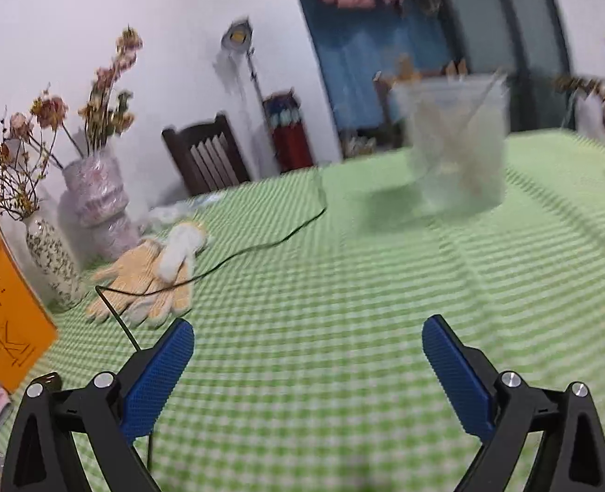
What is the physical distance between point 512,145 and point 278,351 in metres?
0.710

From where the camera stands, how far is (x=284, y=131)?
164.2cm

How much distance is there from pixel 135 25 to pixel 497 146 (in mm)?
1232

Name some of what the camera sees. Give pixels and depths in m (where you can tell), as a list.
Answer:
- green checked tablecloth (333, 321): 0.245 m
- clear plastic container (459, 144)
- thin black cable (226, 261)

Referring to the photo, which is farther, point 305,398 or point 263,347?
point 263,347

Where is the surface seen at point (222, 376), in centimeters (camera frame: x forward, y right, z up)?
(21.8, -6.8, -11.0)

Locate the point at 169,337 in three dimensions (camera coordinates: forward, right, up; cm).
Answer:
(9.2, -4.8, -3.3)

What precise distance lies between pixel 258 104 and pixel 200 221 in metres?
1.384

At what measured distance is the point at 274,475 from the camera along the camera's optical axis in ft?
0.440

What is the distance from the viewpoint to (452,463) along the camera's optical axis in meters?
0.110

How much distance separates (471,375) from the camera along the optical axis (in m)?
0.069

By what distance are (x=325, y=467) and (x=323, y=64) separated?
3.356 m

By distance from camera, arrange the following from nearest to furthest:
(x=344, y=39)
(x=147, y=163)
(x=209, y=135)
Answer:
(x=147, y=163) → (x=209, y=135) → (x=344, y=39)

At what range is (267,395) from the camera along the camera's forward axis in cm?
19.3

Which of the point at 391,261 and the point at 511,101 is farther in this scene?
the point at 511,101

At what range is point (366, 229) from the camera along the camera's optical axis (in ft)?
1.226

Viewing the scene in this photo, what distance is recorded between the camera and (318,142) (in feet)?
6.240

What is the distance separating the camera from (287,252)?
375 millimetres
